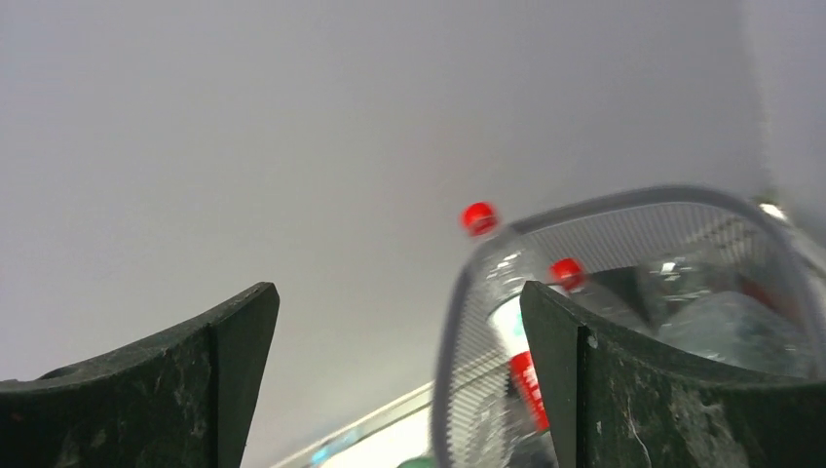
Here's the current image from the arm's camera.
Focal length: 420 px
forward reach from the gripper tips to the red cap located at (480, 219) (mm)	165
the red cap located at (480, 219) left/right of gripper	right
